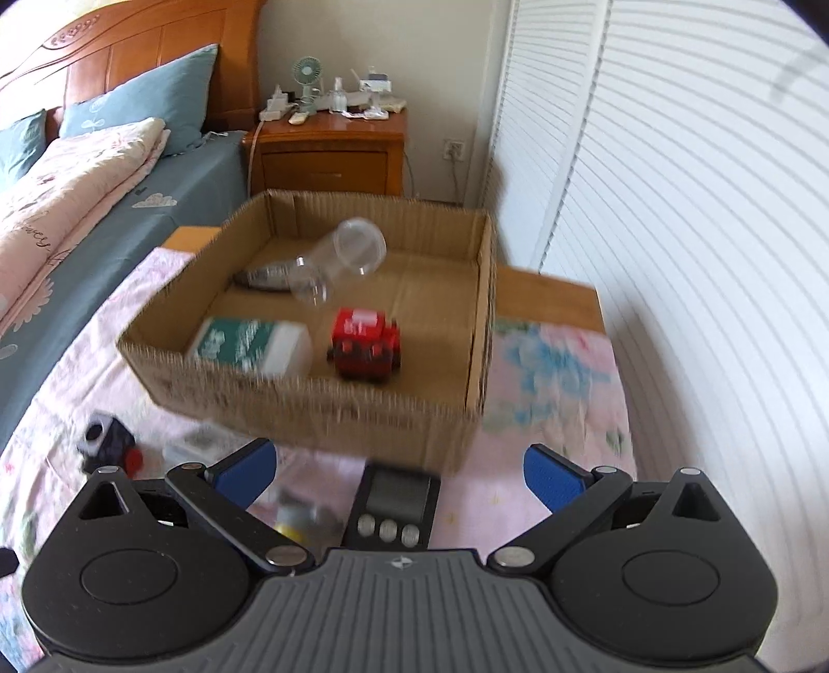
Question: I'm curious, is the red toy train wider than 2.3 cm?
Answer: yes

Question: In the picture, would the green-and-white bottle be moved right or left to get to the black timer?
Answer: right

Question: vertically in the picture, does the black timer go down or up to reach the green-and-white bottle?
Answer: up

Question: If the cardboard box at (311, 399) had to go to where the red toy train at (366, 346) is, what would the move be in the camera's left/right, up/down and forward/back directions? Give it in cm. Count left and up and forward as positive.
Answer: -2.5, 3.1, 6.1

